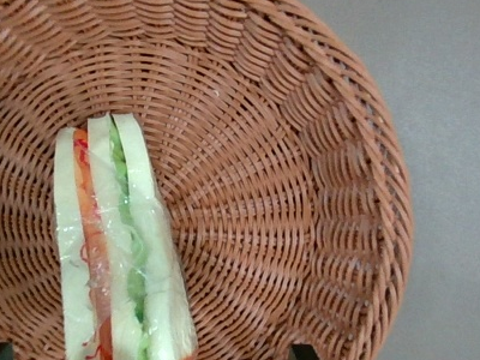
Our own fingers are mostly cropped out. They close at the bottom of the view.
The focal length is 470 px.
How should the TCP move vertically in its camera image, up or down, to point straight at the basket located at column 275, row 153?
Up.
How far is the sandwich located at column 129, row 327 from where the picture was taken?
191 mm.
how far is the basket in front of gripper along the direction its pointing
118 mm.
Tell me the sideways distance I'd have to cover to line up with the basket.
Right by 63 mm.
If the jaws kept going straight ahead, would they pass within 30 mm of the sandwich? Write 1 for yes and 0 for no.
1
